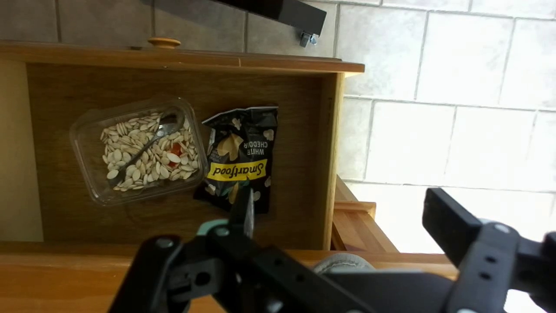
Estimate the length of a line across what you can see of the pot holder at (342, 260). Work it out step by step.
Physical size ≈ 4.9 cm
Edges: (315, 264), (366, 260)
Apparent size = √((366 - 315)² + (264 - 260)²) = 51 px
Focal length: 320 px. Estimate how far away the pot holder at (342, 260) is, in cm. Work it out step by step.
Depth = focal length × physical size / apparent size = 320 × 4.9 / 51 = 30.7 cm
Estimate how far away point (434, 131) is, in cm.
121.0
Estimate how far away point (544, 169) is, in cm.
126.5
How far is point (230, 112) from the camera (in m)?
0.508
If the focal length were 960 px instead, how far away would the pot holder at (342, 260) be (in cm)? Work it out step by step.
Depth = focal length × physical size / apparent size = 960 × 4.9 / 51 = 92.2 cm
